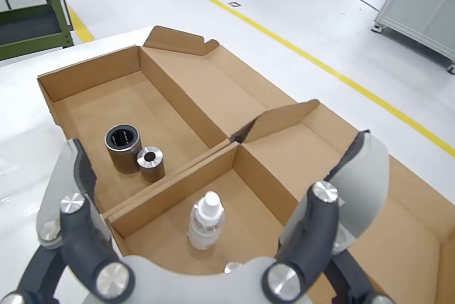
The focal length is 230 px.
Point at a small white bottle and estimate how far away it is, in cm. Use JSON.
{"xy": [206, 220], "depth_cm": 23.4}
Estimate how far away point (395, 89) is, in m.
1.518
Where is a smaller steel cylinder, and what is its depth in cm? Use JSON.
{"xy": [150, 163], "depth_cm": 33.7}
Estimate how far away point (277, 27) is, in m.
1.971
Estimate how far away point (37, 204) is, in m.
0.335
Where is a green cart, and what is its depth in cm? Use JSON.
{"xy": [6, 25], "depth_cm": 97.5}
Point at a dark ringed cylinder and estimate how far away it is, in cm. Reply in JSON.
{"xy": [123, 148], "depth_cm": 32.8}
